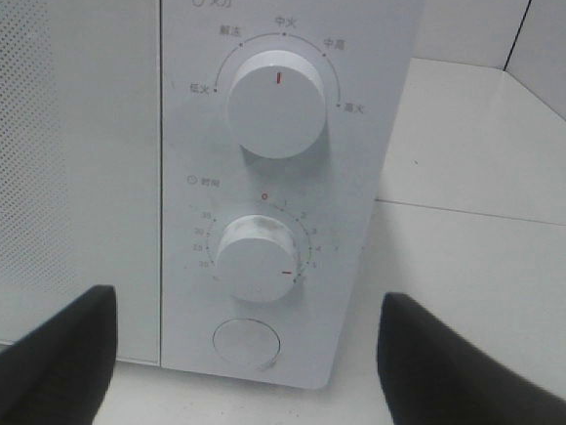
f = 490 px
Operator: Is the knob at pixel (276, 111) slimmer than 80 millimetres? Answer yes or no.
Robot: Yes
Operator: Imagine someone sliding the microwave at pixel (172, 141) over to the knob. Right or left, in the image?
Robot: Right
